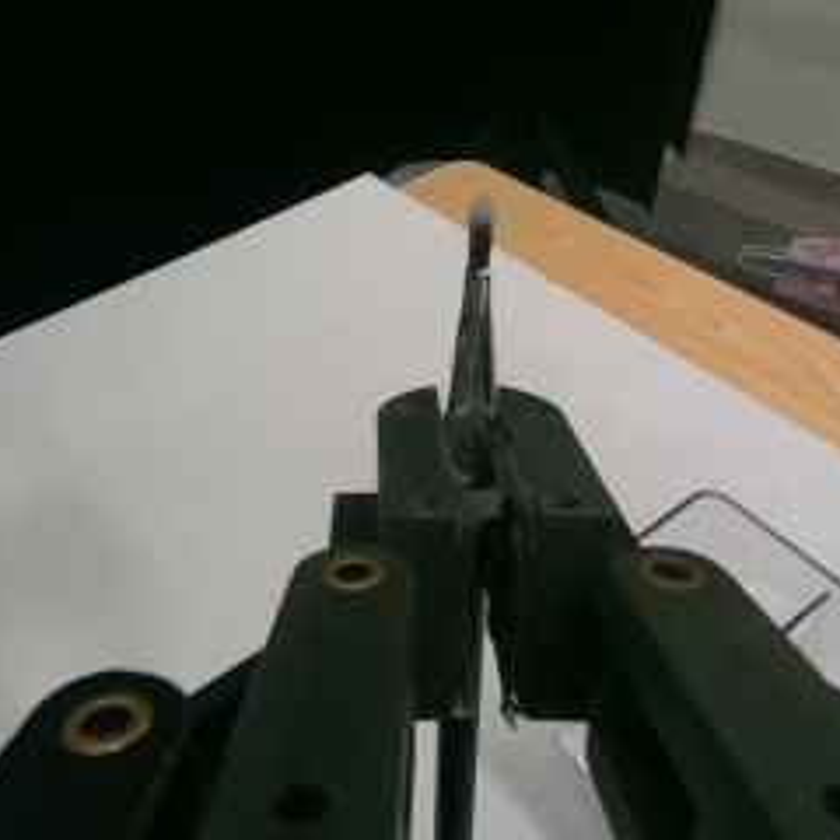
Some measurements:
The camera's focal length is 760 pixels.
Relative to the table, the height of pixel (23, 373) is 0.0 cm.
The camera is 29.2 cm above the table.
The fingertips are 20.7 cm off the table.
